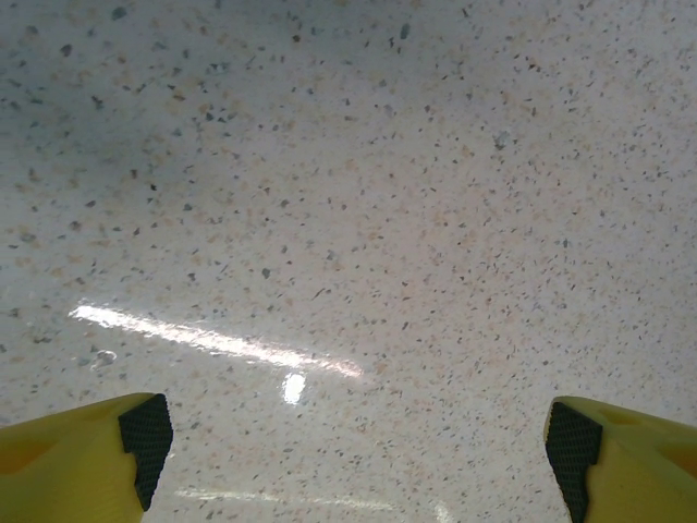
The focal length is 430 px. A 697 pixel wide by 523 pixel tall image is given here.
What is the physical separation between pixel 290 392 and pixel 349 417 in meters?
0.036

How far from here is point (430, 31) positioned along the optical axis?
15.9 centimetres

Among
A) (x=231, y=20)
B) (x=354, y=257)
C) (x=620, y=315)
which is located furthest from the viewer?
(x=620, y=315)

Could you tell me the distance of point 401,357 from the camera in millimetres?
208

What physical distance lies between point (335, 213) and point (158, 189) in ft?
0.216

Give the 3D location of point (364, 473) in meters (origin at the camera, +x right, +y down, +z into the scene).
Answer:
(0.008, 0.114, 0.226)

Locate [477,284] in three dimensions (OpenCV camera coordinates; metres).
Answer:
(0.064, 0.012, 0.209)

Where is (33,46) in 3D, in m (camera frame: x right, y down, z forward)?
(-0.091, -0.062, 0.121)

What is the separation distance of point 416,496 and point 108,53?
26.1 centimetres

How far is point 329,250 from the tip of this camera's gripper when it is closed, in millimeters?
91

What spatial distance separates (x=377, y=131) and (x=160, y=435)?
0.414 ft

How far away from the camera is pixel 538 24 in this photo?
17.3 cm

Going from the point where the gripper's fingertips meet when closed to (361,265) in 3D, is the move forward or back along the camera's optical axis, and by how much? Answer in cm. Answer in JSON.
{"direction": "forward", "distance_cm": 8.9}

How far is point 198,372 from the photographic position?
173mm

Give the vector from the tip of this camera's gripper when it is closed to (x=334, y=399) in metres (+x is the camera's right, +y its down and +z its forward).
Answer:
(-0.008, 0.032, 0.109)

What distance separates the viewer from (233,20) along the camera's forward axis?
0.136 meters

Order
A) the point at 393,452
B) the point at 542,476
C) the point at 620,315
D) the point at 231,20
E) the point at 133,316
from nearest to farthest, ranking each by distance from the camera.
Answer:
the point at 231,20 → the point at 133,316 → the point at 393,452 → the point at 620,315 → the point at 542,476

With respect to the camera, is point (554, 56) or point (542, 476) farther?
point (542, 476)

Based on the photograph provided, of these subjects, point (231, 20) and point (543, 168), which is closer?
point (231, 20)

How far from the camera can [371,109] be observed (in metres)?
0.161

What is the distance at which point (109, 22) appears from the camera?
125 mm

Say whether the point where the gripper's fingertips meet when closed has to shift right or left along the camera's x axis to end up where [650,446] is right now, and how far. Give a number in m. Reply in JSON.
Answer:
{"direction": "right", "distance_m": 0.047}

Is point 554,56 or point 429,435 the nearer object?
point 554,56

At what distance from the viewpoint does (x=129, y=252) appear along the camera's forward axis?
0.149 m

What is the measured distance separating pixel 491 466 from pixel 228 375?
18.3 cm

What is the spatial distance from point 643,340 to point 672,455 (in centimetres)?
25.1

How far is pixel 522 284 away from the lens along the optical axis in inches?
8.63
